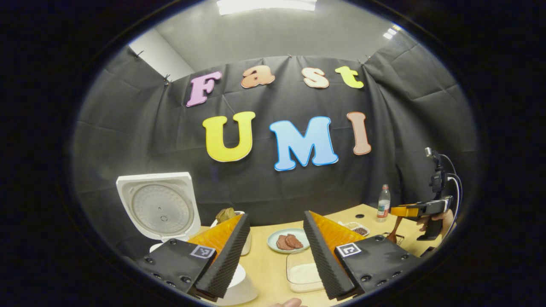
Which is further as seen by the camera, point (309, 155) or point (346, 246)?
point (309, 155)

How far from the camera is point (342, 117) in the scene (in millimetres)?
771

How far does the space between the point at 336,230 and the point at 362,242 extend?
0.115ft

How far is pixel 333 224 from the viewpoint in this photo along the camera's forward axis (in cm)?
10.7

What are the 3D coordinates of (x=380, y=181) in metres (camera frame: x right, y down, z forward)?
(0.664, 0.182, 0.643)

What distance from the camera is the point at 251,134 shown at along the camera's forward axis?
790mm

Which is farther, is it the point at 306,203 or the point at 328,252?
the point at 306,203

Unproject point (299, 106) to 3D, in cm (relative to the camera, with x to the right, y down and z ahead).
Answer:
(16.2, -35.5, 80.1)

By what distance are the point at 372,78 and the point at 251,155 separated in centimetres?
104.7

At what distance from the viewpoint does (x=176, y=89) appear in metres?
0.84

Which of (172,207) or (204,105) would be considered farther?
(204,105)

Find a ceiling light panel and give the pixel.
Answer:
(266, 4)

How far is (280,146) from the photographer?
76.9 centimetres

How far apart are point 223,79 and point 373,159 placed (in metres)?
1.28

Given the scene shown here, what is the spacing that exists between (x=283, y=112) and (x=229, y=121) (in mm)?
349

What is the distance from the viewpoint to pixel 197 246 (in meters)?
0.07

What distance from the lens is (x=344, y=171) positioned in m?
0.76

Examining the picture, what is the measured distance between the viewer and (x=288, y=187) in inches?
30.15
